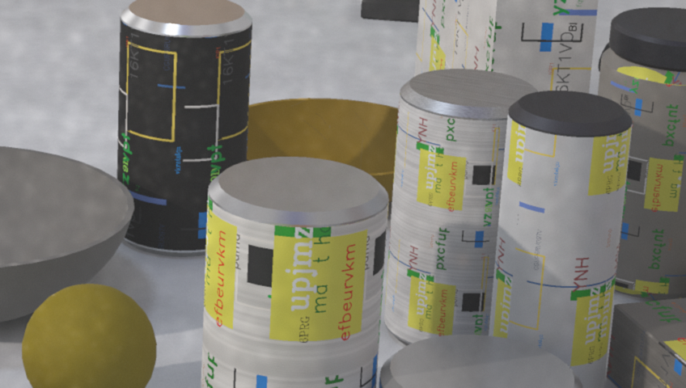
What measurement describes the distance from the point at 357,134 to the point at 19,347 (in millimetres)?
319

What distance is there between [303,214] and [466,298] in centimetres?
15.3

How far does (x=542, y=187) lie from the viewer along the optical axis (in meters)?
0.90

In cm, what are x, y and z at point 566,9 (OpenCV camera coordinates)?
(11.7, -9.7, 111.6)

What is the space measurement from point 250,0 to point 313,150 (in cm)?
35.9

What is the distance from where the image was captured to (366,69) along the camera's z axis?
4.635ft

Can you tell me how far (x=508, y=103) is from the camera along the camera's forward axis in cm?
95.3

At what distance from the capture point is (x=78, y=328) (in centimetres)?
87.8

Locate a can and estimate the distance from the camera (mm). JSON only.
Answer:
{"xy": [561, 226], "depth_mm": 904}

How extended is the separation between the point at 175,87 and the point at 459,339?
217 mm

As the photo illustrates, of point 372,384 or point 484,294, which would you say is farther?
point 484,294

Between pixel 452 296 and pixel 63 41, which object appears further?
pixel 63 41

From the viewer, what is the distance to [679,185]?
1039 mm

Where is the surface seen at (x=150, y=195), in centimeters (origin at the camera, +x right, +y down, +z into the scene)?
(-9.6, 0.1, 107.2)

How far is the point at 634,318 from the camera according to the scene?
0.95 metres

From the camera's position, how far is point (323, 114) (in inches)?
48.56

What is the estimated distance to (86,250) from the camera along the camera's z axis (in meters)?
0.96
